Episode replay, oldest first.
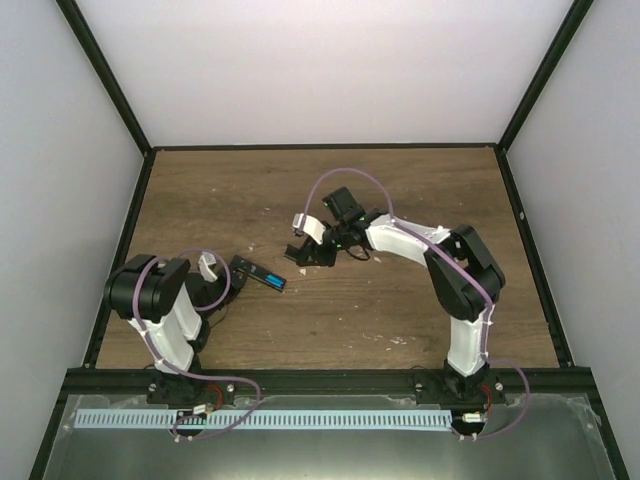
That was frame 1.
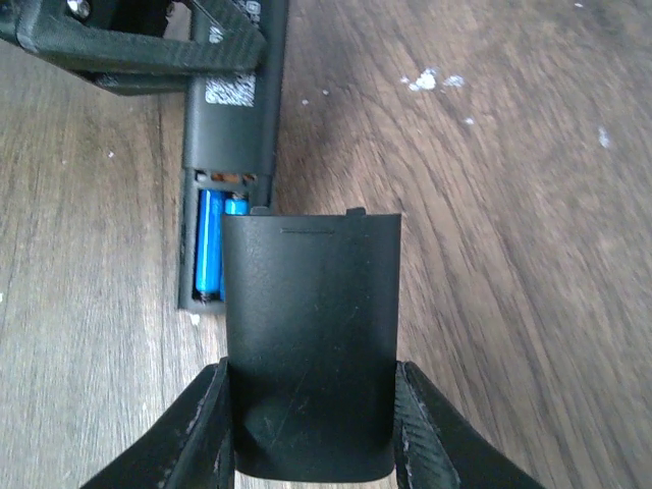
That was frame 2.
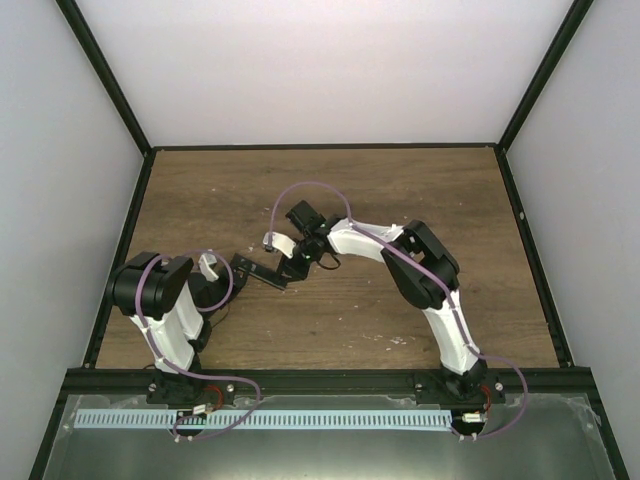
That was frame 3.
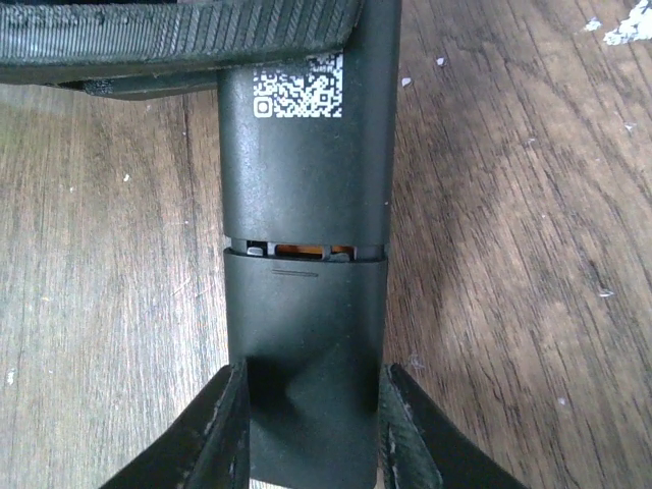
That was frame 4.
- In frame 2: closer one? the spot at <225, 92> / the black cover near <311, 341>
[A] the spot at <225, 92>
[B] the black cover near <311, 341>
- [B] the black cover near <311, 341>
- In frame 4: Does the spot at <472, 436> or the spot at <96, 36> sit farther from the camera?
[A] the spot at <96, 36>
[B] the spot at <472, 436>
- [B] the spot at <472, 436>
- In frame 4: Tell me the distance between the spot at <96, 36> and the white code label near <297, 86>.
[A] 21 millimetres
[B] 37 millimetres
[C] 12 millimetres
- [B] 37 millimetres
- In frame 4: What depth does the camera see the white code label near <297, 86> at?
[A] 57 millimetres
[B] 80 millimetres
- [B] 80 millimetres
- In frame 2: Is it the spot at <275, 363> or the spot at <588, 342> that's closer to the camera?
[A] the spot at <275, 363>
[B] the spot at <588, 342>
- [A] the spot at <275, 363>
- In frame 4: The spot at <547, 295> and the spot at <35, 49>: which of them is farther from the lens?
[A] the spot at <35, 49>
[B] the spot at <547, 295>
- [B] the spot at <547, 295>
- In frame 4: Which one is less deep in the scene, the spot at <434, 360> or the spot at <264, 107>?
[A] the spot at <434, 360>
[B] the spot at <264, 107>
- [B] the spot at <264, 107>
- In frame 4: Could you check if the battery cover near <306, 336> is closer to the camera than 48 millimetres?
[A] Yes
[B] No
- [B] No
